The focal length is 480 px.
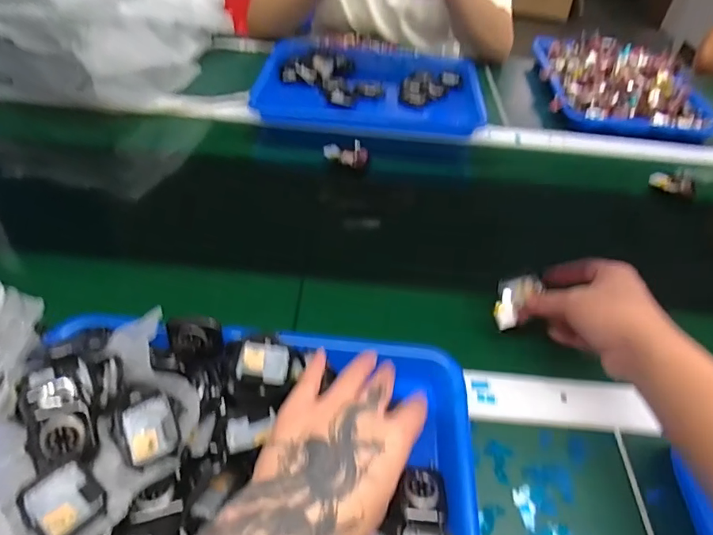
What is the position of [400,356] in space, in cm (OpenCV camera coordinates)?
(3.5, 7.1, 38.7)

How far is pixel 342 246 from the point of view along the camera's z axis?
1118 millimetres

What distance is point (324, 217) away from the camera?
3.625ft

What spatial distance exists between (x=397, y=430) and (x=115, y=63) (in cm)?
61.6

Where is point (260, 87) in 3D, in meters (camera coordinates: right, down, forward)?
(-0.132, -0.248, 0.669)

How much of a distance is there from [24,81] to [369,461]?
72.4 centimetres

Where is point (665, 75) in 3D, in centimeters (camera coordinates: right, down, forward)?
(51.4, -31.9, 80.5)

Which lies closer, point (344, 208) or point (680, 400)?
point (680, 400)

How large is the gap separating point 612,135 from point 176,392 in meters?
0.71

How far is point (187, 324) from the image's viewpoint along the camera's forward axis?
1.251 feet

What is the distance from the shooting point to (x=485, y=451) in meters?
0.37

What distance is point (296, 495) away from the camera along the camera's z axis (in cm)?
24.7

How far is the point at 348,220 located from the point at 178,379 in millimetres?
767

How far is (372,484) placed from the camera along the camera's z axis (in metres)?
0.27

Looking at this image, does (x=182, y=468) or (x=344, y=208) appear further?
(x=344, y=208)

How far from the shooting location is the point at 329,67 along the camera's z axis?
0.75m

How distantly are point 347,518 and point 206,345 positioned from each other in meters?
0.19

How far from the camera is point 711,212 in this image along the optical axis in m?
1.24

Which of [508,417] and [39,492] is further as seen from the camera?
[508,417]

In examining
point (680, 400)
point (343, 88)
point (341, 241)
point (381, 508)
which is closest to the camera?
point (381, 508)

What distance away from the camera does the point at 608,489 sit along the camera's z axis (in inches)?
14.21

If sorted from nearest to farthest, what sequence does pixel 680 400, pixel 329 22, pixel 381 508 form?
1. pixel 381 508
2. pixel 680 400
3. pixel 329 22

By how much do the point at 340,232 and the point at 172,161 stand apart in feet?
1.33
